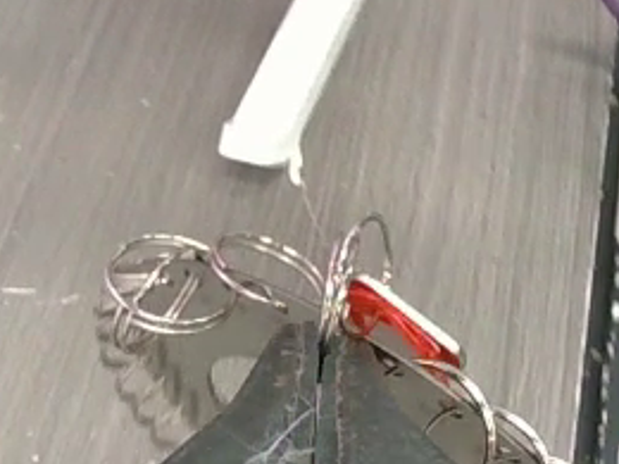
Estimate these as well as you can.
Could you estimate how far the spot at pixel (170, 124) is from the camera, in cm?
Approximately 50 cm.
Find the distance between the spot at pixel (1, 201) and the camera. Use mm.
Approximately 480 mm.
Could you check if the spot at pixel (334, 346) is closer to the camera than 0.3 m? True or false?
True.
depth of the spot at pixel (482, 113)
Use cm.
Approximately 48 cm.
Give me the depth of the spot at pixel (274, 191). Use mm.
Approximately 467 mm.
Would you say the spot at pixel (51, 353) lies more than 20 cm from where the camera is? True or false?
True.
